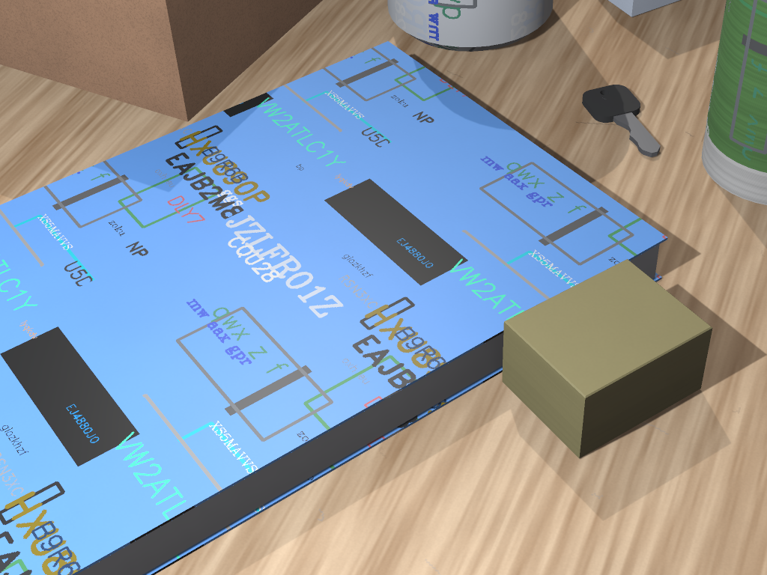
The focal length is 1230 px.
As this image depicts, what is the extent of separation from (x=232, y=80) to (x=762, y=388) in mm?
273

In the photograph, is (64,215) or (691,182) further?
(691,182)

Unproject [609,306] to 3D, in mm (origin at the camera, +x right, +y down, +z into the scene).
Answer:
(72, 6, 393)

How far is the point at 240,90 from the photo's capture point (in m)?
0.545

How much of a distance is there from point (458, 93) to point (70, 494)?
0.233 m

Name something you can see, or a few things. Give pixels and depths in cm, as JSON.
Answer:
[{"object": "key", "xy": [621, 113], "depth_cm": 51.4}]

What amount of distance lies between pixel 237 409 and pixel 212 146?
139mm

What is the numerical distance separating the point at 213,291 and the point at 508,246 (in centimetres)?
10.4

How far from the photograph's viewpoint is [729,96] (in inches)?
17.97

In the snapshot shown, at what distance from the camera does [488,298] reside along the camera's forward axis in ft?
1.351

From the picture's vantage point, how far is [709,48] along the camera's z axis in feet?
1.817

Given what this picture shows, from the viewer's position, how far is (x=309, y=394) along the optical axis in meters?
0.383

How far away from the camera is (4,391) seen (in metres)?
0.390

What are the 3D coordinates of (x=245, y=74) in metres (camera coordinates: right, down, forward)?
(-0.062, -0.096, 0.555)

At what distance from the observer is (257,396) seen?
1.260 feet

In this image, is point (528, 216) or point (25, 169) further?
point (25, 169)

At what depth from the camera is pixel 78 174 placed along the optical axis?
472mm
